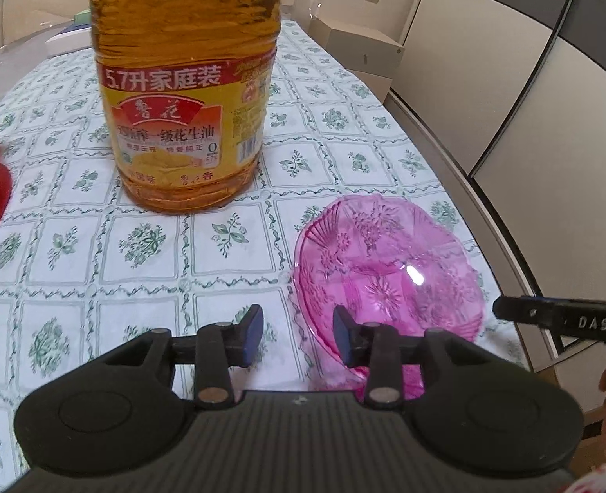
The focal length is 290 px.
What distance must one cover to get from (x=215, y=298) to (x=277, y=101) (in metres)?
0.342

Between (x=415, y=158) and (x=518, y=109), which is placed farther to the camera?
(x=518, y=109)

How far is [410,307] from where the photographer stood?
0.264 metres

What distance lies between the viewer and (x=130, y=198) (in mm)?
271

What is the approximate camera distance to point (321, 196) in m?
0.321

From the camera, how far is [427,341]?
8.7 cm

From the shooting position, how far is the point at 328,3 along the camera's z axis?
1.154m

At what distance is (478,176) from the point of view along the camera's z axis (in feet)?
3.721

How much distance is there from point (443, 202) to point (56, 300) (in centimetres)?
45.6

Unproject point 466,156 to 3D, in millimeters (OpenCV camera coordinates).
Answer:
(766, -417, 1168)

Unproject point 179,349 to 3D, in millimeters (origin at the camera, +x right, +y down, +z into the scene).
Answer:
(-42, 35, 89)

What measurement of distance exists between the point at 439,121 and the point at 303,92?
1147mm

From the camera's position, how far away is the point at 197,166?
238 millimetres

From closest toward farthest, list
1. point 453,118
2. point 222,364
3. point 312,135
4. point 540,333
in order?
point 222,364, point 312,135, point 540,333, point 453,118

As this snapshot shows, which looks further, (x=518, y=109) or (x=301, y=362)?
(x=518, y=109)

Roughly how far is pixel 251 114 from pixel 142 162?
106 millimetres

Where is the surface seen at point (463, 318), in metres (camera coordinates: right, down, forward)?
(0.149, 0.067, 0.236)

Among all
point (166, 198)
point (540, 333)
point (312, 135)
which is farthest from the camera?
point (540, 333)

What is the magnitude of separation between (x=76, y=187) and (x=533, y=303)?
0.459m

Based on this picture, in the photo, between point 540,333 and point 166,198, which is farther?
point 540,333

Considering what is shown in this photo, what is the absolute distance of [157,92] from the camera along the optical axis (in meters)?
0.171

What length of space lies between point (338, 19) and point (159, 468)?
5.830ft

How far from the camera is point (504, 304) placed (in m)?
0.205
